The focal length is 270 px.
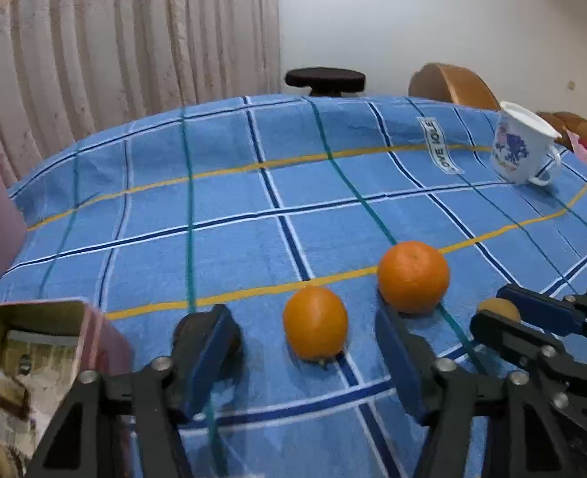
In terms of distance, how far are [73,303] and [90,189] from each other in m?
0.21

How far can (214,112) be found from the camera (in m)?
0.29

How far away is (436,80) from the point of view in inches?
44.14

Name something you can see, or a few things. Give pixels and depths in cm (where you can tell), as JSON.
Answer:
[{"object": "smaller orange", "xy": [315, 323], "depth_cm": 12.8}, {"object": "pink tin box", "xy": [11, 386]}]

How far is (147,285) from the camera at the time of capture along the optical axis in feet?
0.58

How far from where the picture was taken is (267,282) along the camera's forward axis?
0.589 feet

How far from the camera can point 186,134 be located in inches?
10.93

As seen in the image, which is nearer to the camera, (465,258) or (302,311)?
(302,311)

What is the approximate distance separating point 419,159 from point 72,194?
440 millimetres

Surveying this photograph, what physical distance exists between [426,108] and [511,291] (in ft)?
1.00

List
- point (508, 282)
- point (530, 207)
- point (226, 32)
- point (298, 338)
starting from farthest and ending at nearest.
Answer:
point (226, 32)
point (530, 207)
point (508, 282)
point (298, 338)

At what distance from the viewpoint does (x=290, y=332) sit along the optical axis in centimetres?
13.2

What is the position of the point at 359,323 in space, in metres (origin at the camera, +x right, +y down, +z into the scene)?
(0.040, 0.051, 0.155)

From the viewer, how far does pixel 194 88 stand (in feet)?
4.10

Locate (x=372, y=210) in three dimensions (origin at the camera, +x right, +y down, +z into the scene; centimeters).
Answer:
(7.0, -2.5, 23.4)

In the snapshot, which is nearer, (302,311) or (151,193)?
(302,311)

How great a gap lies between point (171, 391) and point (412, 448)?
11.7cm

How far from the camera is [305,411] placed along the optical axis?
0.12 metres
